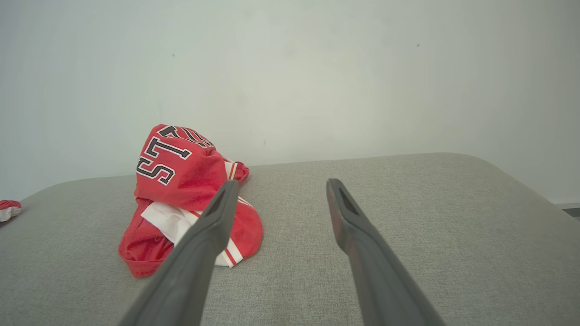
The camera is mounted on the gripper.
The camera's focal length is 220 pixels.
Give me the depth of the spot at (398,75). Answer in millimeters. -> 509 mm, roughly.
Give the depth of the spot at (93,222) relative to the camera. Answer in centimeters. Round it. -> Roughly 34 cm.
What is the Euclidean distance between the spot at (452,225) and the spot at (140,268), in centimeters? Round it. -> Approximately 37 cm.
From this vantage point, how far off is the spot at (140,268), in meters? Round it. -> The spot at (140,268) sits about 0.24 m away.
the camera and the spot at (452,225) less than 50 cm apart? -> yep
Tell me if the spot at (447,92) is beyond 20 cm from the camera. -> yep
